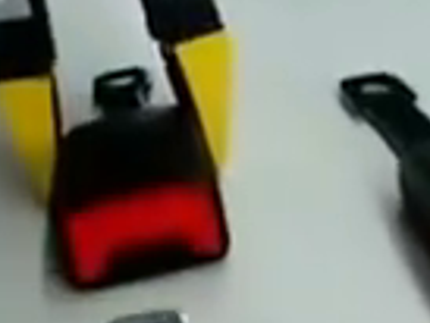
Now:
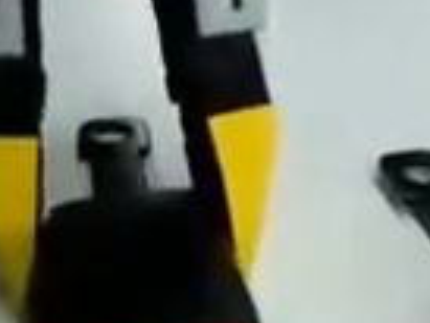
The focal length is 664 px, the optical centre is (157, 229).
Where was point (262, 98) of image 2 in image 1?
[216, 25]
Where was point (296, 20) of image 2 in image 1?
out of view
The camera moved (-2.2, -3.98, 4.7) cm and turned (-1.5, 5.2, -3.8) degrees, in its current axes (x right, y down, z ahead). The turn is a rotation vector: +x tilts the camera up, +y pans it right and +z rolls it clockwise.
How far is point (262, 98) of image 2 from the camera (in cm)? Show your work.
Same point in image 1: (216, 25)
Lens distortion: too large to triangulate
Depth ≈ 18.3 cm
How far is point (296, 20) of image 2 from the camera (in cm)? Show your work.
Same point in image 1: out of view, so can't triangulate
Depth ≈ 35.9 cm
